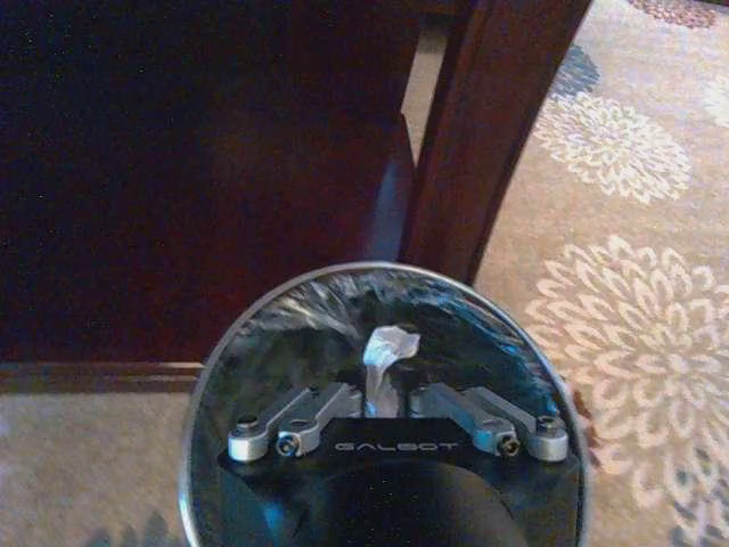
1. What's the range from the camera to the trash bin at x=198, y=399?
24.1 centimetres
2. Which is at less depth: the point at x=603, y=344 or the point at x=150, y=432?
the point at x=150, y=432
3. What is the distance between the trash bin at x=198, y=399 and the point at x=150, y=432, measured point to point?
30.2 centimetres
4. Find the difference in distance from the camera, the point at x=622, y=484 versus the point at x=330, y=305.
22.1 centimetres
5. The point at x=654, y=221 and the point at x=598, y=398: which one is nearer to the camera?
the point at x=598, y=398
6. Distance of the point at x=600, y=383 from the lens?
59.7 centimetres
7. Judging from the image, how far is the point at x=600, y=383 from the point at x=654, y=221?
39.6 centimetres
